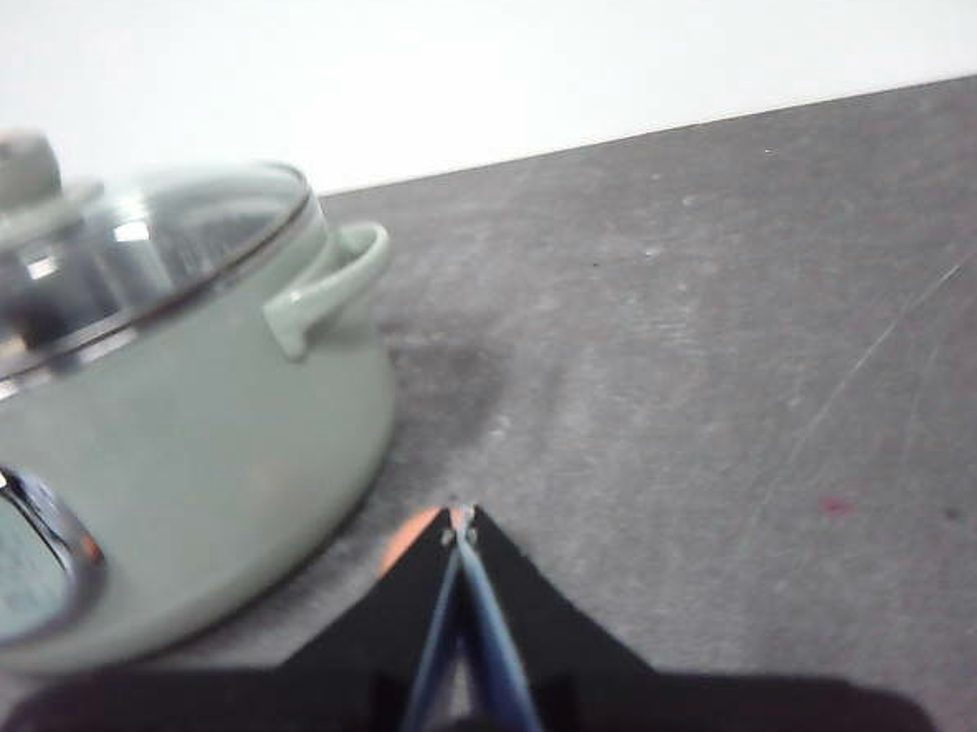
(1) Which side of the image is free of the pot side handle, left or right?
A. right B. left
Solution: A
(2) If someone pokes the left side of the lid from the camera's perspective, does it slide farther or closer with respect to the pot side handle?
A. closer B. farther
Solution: A
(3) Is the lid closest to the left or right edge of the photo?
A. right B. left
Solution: B
